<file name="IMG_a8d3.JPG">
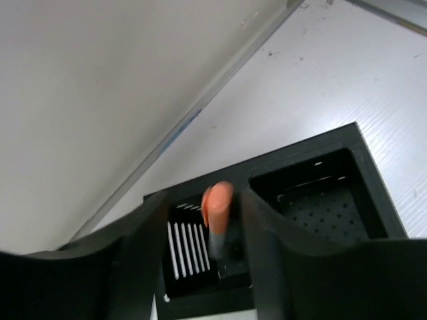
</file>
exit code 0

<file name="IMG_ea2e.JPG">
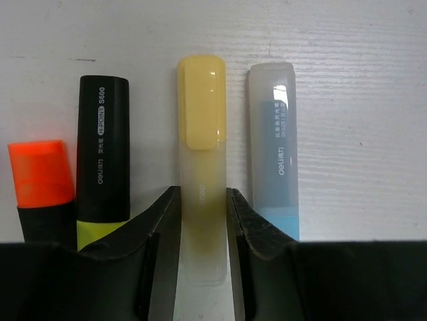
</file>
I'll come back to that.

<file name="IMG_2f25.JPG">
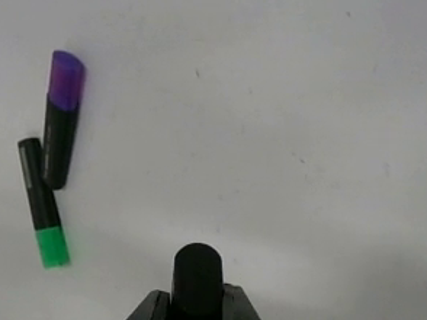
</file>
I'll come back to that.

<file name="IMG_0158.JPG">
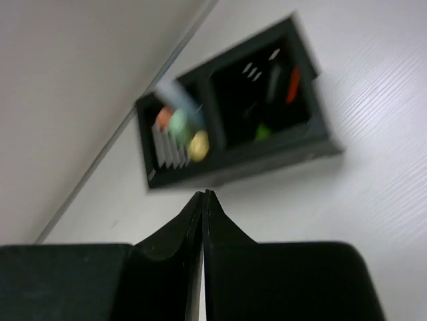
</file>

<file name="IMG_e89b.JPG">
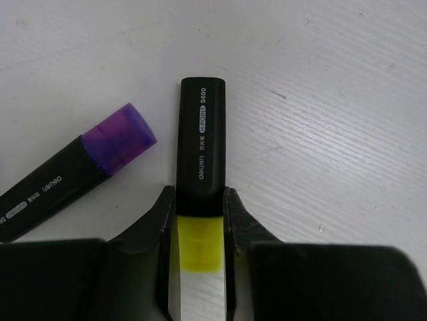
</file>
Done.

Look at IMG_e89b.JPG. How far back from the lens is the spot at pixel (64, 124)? 15.0cm.
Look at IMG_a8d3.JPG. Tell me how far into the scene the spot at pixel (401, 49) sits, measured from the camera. 30.1cm.
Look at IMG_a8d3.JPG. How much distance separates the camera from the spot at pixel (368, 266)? 3.3cm.
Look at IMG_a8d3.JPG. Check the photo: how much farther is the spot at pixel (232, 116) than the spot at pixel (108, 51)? 9.4cm.
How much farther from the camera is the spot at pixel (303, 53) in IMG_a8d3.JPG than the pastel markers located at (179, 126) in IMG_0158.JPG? 9.9cm.
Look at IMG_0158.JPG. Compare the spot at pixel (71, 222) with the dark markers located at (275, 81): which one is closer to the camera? The dark markers located at (275, 81).
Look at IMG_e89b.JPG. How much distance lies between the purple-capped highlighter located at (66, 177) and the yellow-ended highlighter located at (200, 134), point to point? 7.5cm.
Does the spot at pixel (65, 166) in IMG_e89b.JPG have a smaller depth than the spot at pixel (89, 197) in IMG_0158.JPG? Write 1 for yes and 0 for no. 1
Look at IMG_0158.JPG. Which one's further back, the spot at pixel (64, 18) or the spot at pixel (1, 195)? The spot at pixel (1, 195).
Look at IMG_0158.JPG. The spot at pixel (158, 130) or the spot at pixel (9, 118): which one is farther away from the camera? The spot at pixel (9, 118).
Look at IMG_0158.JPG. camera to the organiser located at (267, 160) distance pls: 22.9cm.
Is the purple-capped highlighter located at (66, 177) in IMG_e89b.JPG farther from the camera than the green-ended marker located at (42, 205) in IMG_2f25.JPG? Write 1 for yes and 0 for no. 0
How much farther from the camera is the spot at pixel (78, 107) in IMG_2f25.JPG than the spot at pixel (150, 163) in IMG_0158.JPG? 12.5cm.
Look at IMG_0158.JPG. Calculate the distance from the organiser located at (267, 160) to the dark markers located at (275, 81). 7.1cm.
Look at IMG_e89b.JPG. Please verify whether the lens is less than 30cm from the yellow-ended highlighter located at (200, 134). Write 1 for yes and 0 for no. 1
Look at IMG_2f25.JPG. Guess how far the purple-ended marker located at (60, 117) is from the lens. 40.1cm.
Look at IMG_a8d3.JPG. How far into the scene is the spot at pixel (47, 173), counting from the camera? 34.1cm.
